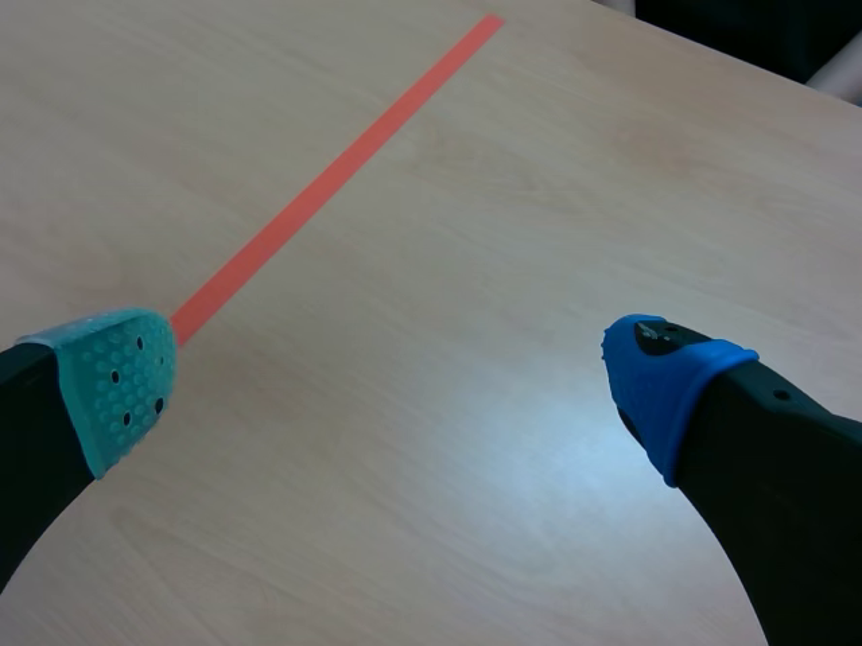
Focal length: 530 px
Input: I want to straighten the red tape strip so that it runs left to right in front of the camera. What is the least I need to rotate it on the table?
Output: 59°.
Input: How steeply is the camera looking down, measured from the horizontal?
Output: 60°.
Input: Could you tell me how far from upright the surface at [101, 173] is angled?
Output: 90°.
